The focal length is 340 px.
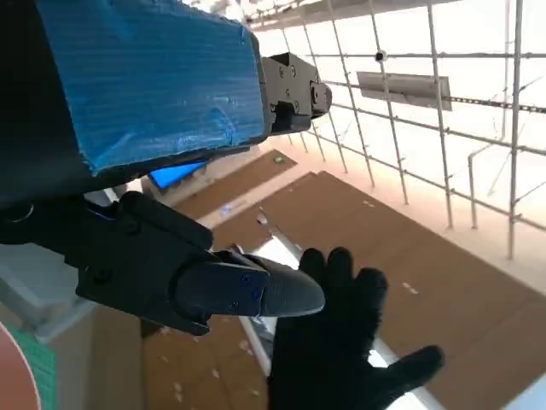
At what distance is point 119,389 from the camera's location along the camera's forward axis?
208.2cm

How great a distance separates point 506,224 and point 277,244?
1.957 meters

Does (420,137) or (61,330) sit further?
(420,137)

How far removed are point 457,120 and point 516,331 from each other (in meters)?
1.571

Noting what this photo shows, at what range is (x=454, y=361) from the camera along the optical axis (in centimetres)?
190.0

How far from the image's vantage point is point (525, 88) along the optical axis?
2102 millimetres

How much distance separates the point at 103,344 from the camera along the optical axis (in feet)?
7.209

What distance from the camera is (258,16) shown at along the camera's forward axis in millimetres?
4242

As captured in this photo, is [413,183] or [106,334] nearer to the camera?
[106,334]

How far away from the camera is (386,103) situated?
10.396 ft

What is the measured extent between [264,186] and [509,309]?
2.937m

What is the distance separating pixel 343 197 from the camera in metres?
3.575

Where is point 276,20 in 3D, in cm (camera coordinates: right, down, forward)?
(5.9, -223.8, 397.9)

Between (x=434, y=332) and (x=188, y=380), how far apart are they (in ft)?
5.543

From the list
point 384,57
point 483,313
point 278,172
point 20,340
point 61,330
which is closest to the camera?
point 20,340

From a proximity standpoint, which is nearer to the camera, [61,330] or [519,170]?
[61,330]

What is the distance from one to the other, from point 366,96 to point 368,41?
1.720 feet

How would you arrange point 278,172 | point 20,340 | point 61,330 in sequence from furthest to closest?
point 278,172 → point 61,330 → point 20,340

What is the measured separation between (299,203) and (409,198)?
116.3 cm

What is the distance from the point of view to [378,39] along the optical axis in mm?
2844

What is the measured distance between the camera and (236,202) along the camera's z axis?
14.001 ft

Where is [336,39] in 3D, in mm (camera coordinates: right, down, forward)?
(644, -1667, 3313)

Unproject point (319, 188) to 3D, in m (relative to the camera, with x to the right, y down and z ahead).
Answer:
(0.552, -0.218, 3.886)
